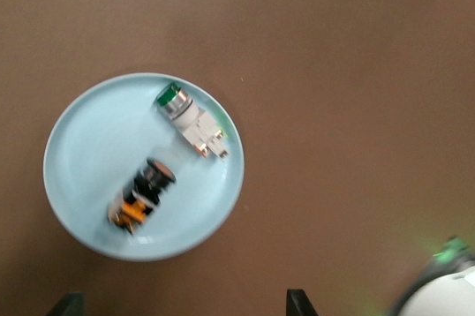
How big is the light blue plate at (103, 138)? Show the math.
Physical size ≈ 18.5 cm
Opposite edges: (43, 166), (244, 166)
Apparent size = 244 - 43 = 201 px
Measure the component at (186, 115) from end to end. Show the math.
Physical size ≈ 8.1 cm
Opposite edges: (162, 91), (225, 154)
Apparent size = √((225 - 162)² + (154 - 91)²) = 89 px
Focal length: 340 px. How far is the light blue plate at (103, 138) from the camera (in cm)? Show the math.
Distance = focal length · physical size / apparent size = 340 · 18.5 / 201 = 31.3 cm
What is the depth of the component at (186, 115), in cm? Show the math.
Distance = focal length · physical size / apparent size = 340 · 8.1 / 89 = 30.9 cm
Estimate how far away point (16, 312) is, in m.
0.35
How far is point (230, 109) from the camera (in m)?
0.34
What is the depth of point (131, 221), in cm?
31.8
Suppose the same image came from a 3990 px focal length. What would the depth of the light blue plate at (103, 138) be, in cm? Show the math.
Distance = focal length · physical size / apparent size = 3990 · 18.5 / 201 = 367.2 cm
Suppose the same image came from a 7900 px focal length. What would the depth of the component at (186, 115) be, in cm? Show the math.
Distance = focal length · physical size / apparent size = 7900 · 8.1 / 89 = 719.0 cm
